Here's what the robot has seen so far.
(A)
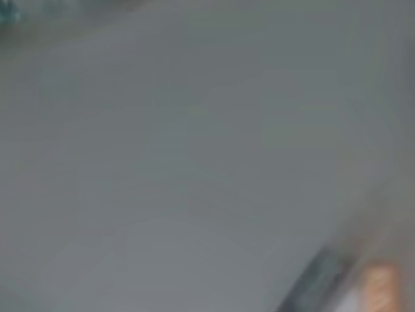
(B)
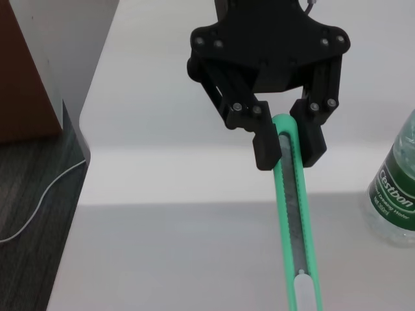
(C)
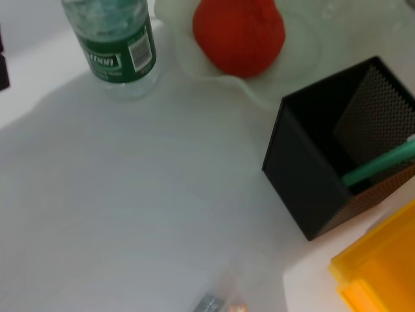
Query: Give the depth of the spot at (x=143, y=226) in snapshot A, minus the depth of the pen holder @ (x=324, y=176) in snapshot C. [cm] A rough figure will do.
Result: 5
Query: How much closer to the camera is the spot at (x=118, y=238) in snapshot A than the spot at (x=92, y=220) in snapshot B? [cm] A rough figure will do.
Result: 5
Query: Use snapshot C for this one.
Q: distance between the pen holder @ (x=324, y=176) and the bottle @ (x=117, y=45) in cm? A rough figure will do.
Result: 18
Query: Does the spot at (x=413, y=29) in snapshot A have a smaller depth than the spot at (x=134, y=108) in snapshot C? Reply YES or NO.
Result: YES
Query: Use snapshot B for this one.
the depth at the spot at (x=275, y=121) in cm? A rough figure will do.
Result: 21
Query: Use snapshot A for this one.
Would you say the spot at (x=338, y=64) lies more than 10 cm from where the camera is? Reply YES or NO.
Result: YES
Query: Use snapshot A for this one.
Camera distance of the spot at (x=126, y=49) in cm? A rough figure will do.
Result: 31
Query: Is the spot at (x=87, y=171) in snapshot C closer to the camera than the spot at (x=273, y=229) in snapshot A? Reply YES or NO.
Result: NO
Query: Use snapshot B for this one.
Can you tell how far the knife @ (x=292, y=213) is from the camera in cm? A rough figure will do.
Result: 20
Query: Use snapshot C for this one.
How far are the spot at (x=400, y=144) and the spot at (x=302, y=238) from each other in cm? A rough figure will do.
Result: 10
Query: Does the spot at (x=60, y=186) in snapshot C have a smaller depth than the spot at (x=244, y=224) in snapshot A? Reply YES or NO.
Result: NO
